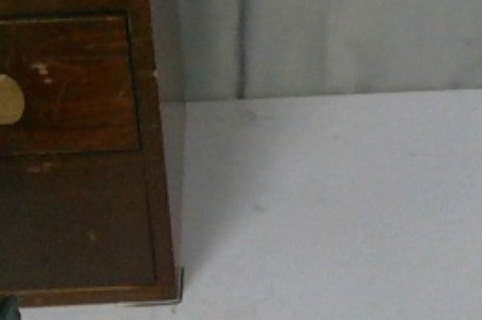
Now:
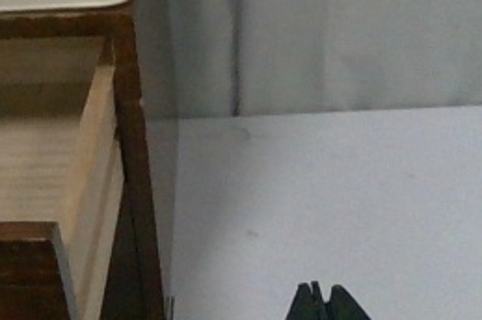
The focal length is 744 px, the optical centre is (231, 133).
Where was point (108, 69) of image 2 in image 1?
[124, 42]
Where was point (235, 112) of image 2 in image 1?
[240, 95]
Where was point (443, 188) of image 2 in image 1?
[444, 167]
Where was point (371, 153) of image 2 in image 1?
[373, 134]
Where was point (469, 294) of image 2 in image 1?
[469, 265]
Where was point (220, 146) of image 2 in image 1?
[226, 128]
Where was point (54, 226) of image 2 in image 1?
moved
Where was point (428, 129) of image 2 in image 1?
[429, 111]
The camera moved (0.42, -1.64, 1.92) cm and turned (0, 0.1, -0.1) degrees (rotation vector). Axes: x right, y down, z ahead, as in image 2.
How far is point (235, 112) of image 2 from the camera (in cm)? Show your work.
Same point in image 1: (240, 95)
Lens distortion: small
Without the rotation = (240, 95) rotated by (0, -0.1, 0.1) degrees = (239, 95)
Parallax in y = 95 − 112 = -17 px
Pixels from centre = 95 − 133 = -38 px
Depth = (focal length × move down − pixels from centre × move ahead) / parallax = (744 × (-1.64) − (-38) × 1.92) / (-17) = (-1220.16 − (-72.96)) / (-17) = -1147.2 / (-17) = 67.5 cm
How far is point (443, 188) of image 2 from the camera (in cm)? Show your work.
Same point in image 1: (444, 167)
Lens distortion: small
Without the rotation = (444, 167) rotated by (0, -0.1, 0.1) degrees = (443, 167)
Parallax in y = 167 − 188 = -21 px
Pixels from centre = 167 − 133 = 34 px
Depth = (focal length × move down − pixels from centre × move ahead) / parallax = (744 × (-1.64) − 34 × 1.92) / (-21) = (-1220.16 − 65.28) / (-21) = -1285.44 / (-21) = 61.2 cm
